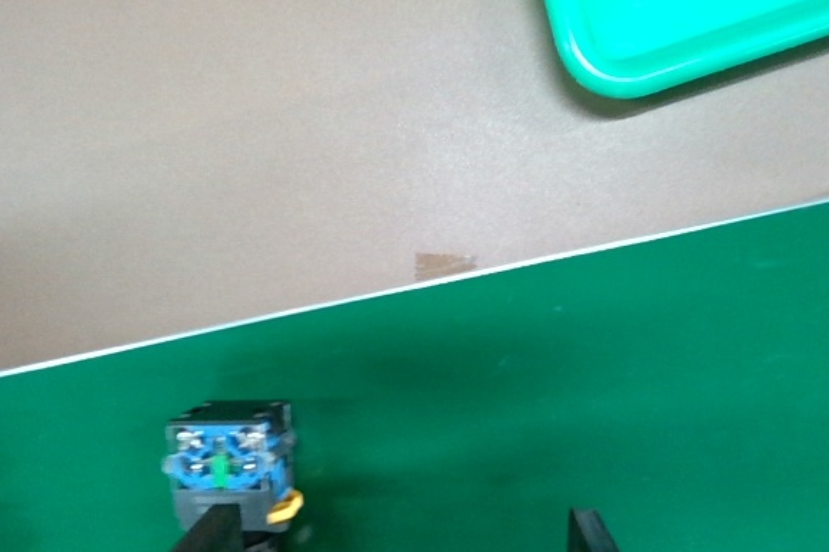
Before grasping the green tray at (701, 32), should you move the gripper right? (yes/no) Yes
Teleop check — nudging the hand 20cm forward, would it still be short of the green tray at (701, 32)? (yes/no) No
